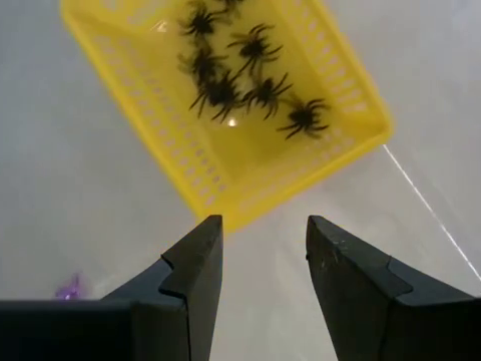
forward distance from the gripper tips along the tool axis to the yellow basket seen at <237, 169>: 0.12 m
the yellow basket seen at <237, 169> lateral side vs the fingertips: left
